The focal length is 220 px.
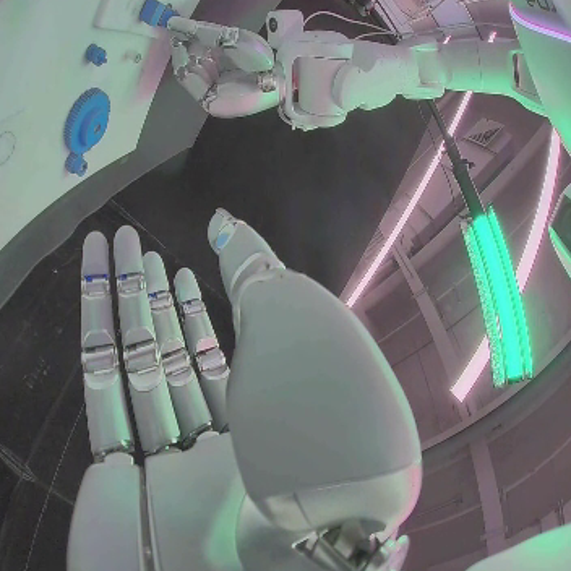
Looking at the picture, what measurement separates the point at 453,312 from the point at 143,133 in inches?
127.87

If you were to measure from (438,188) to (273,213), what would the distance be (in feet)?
9.079

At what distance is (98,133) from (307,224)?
114.1 centimetres

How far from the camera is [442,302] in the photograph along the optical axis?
2.387 metres

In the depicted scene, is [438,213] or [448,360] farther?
[438,213]

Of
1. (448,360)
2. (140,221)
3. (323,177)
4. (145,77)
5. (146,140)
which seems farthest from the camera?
(448,360)

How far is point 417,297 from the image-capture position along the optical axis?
2.307 meters

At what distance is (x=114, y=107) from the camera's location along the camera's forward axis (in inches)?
7.41

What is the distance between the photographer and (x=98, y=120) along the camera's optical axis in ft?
0.498

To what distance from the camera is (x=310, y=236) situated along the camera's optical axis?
4.184 feet

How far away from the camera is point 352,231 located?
136.2cm

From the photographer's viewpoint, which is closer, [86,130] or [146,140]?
[86,130]

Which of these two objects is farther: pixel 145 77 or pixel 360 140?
pixel 360 140

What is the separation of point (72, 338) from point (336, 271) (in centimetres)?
141.0

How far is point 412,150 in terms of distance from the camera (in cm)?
131.6

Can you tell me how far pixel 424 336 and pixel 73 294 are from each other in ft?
10.382

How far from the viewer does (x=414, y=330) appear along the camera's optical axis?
99.45 inches

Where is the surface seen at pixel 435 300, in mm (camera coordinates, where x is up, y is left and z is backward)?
(-130, -1860, -2381)

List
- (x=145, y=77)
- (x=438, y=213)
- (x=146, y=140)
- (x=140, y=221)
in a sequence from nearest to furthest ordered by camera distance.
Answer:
(x=145, y=77)
(x=146, y=140)
(x=140, y=221)
(x=438, y=213)

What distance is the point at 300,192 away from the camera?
117.4 cm

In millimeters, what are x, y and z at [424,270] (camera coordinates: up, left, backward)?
(180, -1865, -2646)

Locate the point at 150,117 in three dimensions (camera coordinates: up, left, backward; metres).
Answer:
(0.243, 0.229, -0.296)

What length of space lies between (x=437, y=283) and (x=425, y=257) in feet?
1.086
